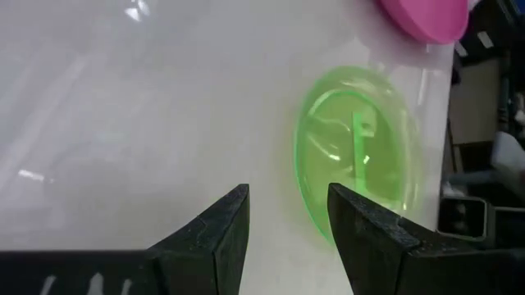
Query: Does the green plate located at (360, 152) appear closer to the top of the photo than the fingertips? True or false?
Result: true
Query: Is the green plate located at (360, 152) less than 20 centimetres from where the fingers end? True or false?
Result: true
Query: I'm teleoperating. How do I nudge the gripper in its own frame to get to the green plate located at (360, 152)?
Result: 7.5 centimetres to the right, 2.7 centimetres down, 12.6 centimetres forward
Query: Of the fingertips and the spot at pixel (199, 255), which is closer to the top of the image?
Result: the fingertips
